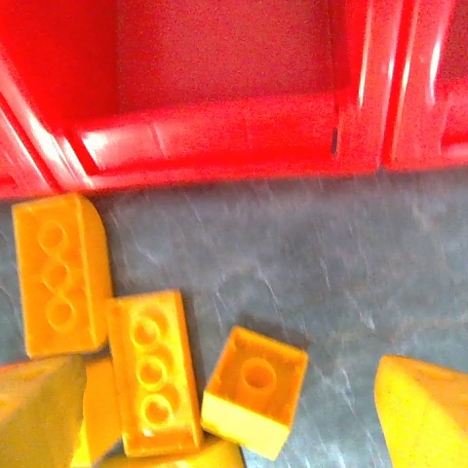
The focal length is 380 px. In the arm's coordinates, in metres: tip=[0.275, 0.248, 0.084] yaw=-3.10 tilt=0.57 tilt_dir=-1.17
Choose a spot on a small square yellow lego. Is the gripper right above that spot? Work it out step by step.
Small square yellow lego: pixel (255, 390)
Going straight down, the gripper lands at: (267, 326)
Offset right in the picture ≈ -0.002 m
Offset up in the picture ≈ -0.019 m
Picture right, in the arm's axes = (cos(yaw), sin(yaw)) = (cos(-3.10), sin(-3.10)) = (-0.999, -0.042)
Picture up, in the arm's axes = (-sin(yaw), cos(yaw)) = (0.042, -0.999)
Move = offset right * picture right + offset up * picture up = -0.002 * (-0.999, -0.042) + (-0.019) * (0.042, -0.999) = (0.001, 0.019) m
New position = tip + move = (0.275, 0.248) + (0.001, 0.019) = (0.276, 0.267) m
Length of the move = sqrt(0.001^2 + 0.019^2) = 0.019 m
Lined up (within 0.02 m)? 0.019 < 0.02, so yes
